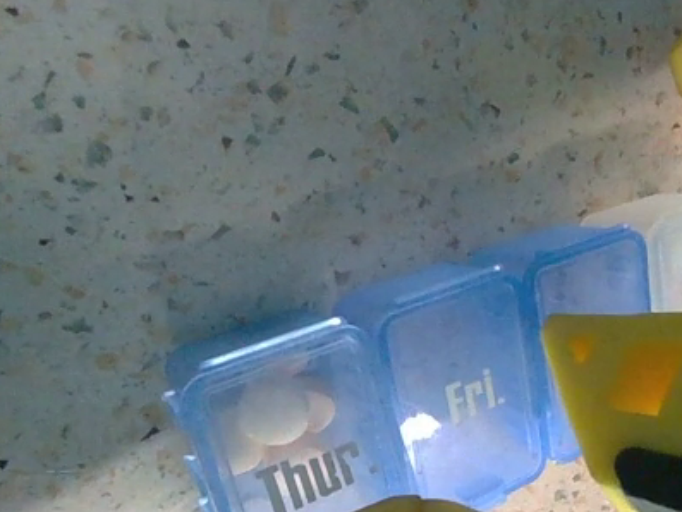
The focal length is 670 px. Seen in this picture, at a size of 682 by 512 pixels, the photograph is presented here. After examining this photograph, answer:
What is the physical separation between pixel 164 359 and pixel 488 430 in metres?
0.055

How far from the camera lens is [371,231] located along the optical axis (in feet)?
0.397

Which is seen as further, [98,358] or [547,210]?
[547,210]

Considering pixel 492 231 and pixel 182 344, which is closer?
pixel 182 344

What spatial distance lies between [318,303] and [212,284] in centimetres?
1.9

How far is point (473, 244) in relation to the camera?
0.130 m

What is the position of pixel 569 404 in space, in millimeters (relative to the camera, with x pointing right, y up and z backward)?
(32, -21, -90)

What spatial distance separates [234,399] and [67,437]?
3.0cm

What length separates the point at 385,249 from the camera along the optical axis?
0.122 m

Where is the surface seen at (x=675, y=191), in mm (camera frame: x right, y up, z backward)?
(78, 15, -149)

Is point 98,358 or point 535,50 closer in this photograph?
point 98,358

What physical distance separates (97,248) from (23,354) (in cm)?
1.9

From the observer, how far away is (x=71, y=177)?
0.102 m

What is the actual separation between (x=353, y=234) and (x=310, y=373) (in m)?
0.031

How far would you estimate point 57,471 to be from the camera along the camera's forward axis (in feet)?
0.345

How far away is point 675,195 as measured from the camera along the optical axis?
13.7cm

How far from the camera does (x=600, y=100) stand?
137 mm

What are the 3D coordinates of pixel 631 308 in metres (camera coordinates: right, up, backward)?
(0.054, -0.010, -0.119)

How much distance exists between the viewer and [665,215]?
0.408 feet

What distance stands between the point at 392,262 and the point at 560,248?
30 mm

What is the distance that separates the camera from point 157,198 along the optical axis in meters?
0.107
